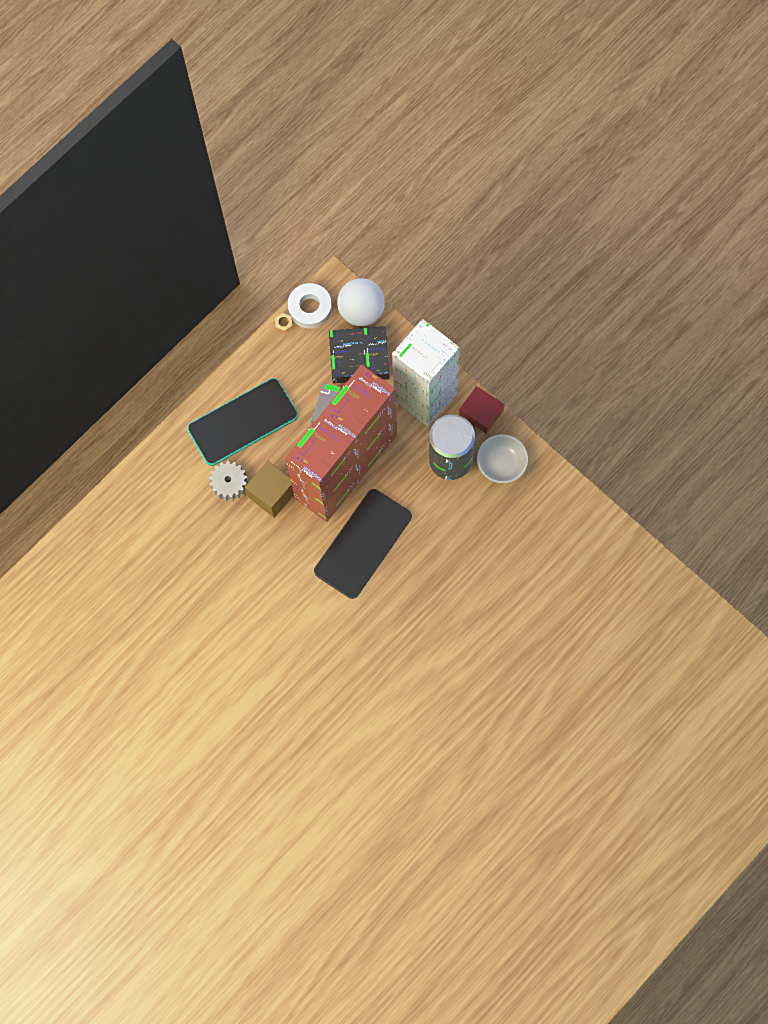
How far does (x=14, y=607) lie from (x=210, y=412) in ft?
1.364

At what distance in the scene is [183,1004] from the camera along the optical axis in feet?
8.012

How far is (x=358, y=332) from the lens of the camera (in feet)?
8.783

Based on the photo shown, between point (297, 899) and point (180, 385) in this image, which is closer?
point (297, 899)

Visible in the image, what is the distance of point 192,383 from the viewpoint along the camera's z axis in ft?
11.017

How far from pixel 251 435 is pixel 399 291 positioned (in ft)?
2.760

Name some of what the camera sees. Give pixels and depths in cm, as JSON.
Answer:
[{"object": "ball", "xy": [361, 302], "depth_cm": 264.4}, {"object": "box", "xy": [425, 372], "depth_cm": 247.1}]

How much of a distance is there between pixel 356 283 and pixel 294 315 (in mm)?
114

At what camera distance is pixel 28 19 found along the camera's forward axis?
11.734 feet

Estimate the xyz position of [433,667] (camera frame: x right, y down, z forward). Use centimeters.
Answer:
(7.3, 22.9, 256.3)

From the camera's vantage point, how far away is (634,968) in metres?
2.444

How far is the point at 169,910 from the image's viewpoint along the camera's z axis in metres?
2.477

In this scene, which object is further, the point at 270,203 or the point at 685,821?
the point at 270,203

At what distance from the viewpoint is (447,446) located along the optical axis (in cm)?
252.6

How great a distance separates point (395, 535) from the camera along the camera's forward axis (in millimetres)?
2609

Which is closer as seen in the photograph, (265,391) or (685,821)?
(685,821)

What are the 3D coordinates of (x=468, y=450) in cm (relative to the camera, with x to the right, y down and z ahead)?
(12.3, -8.9, 252.7)

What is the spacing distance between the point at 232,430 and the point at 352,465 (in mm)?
233
